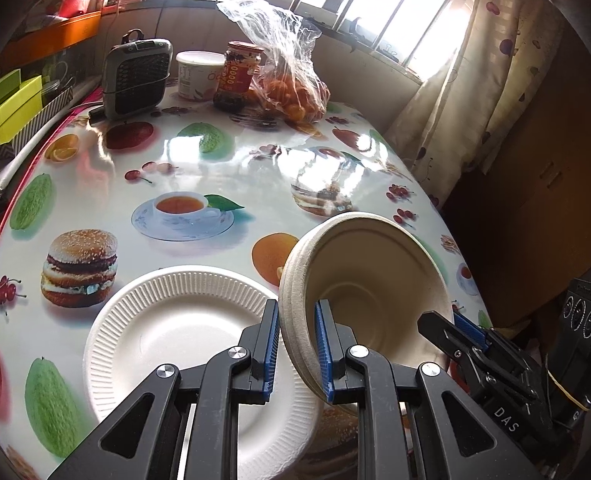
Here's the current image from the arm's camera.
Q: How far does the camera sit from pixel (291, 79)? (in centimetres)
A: 38.8 cm
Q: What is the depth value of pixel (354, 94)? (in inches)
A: 25.5 in
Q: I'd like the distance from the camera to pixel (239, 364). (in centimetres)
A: 7.1 cm
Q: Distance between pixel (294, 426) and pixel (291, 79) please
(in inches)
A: 20.4 in
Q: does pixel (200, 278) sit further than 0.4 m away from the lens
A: No
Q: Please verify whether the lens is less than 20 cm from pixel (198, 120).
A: No
